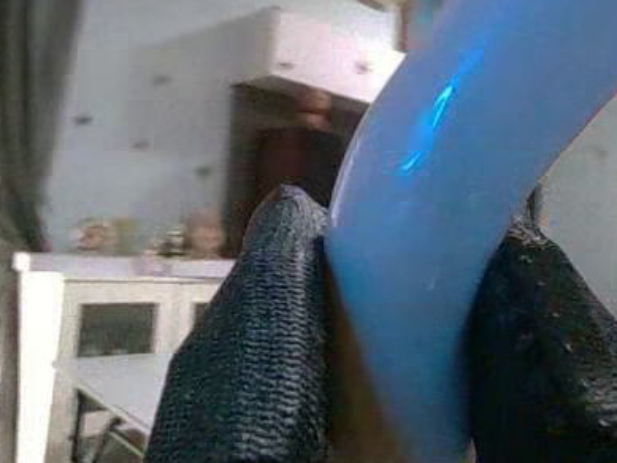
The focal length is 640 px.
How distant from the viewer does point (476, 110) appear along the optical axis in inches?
2.76

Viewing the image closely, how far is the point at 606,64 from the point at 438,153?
0.072ft

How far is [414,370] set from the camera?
77mm

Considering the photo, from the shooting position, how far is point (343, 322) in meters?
0.08

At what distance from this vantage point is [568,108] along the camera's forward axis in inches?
2.83

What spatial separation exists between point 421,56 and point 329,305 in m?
0.03

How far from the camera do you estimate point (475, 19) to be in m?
0.07

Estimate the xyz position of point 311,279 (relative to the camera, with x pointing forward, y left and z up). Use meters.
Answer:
(0.077, 0.000, -0.006)

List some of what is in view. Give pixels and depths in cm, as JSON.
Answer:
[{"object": "bright blue handle", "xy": [522, 65], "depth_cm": 6.9}]

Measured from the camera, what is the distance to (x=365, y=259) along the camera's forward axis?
0.08 metres

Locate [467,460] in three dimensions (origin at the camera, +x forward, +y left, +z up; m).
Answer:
(0.083, -0.020, -0.028)

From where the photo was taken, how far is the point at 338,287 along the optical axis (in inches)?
3.10

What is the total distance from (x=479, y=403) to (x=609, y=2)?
0.154 ft

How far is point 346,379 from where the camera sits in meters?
0.08

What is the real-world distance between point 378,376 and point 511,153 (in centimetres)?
3.0
